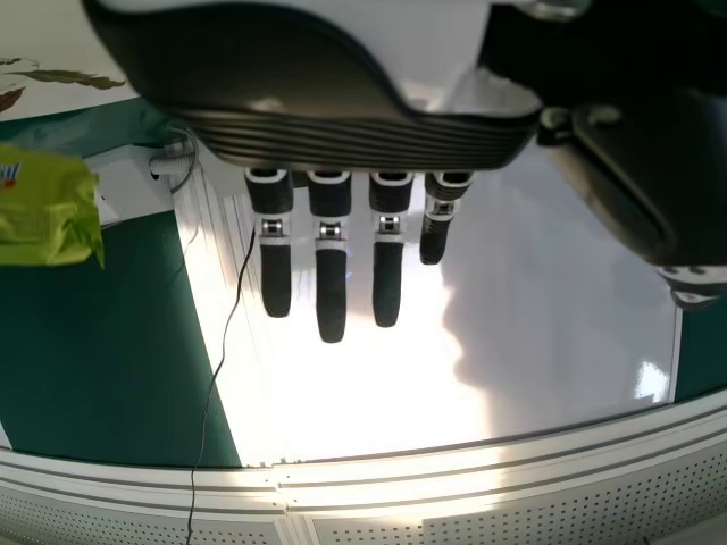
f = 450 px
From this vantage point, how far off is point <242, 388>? About 600 millimetres.
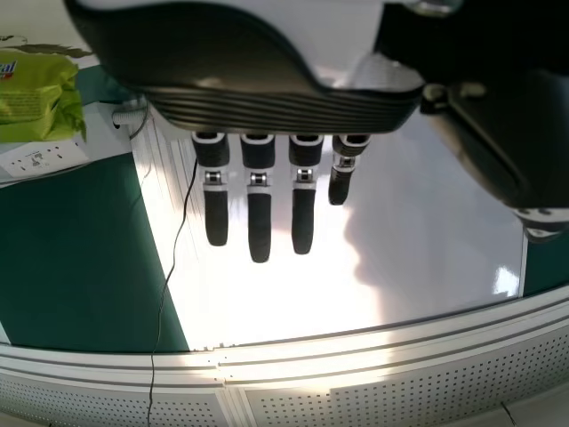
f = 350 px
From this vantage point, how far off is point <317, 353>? About 628 millimetres.
